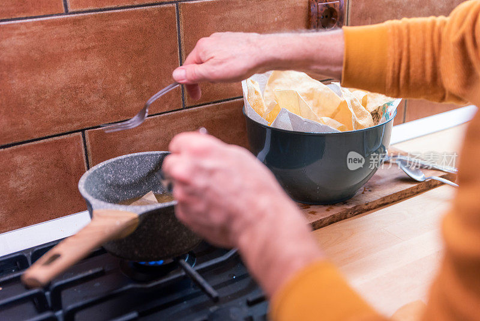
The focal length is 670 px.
Of the dark teal bowl and the speckled grey pan located at x=119, y=219, the one nearer the lens is the speckled grey pan.
The metal fork located at x=140, y=114 appears at a camera distance of 1.068 meters.
